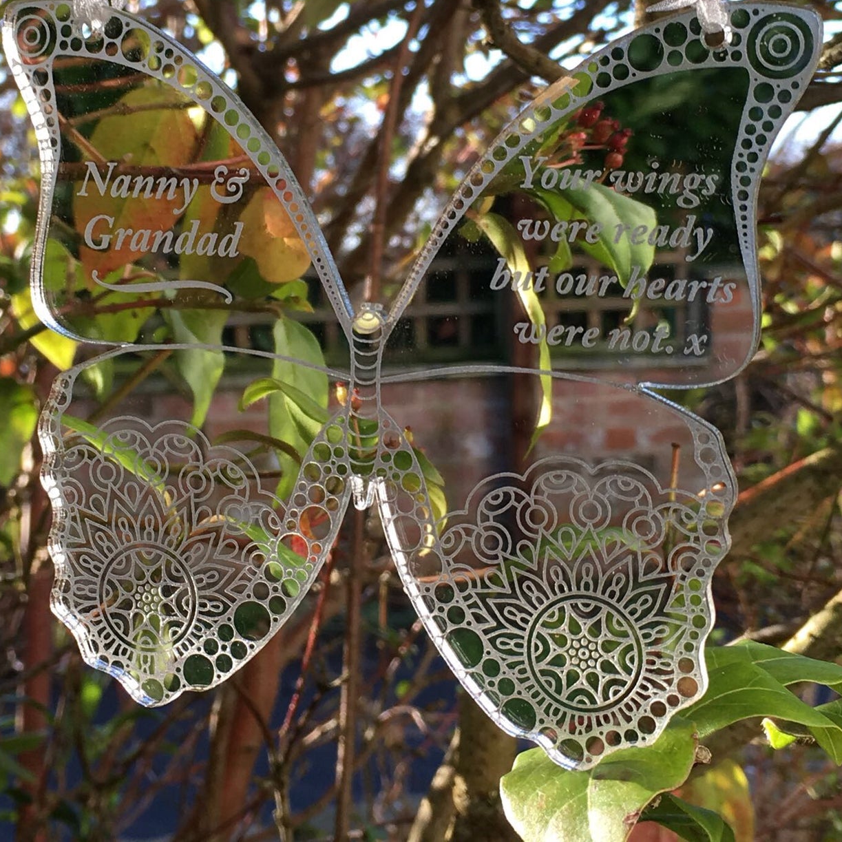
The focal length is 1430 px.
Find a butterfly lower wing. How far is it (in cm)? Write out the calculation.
Location: (570, 569)
Endpoints: (561, 377), (579, 765)
Size in the image = √((579 − 561)² + (765 − 377)²) = 388 px
True size ≈ 5.5 cm
Depth = focal length × true size ÷ size in the image = 1430 × 5.5 ÷ 388 = 20.3 cm
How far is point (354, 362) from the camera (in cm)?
21.2
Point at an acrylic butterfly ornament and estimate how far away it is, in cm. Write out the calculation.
Location: (512, 243)
Endpoints: (40, 314), (733, 374)
Size in the image = √((733 − 40)² + (374 − 314)²) = 696 px
True size ≈ 10.2 cm
Depth = focal length × true size ÷ size in the image = 1430 × 10.2 ÷ 696 = 21.0 cm
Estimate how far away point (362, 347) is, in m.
0.211
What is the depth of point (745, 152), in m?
0.196
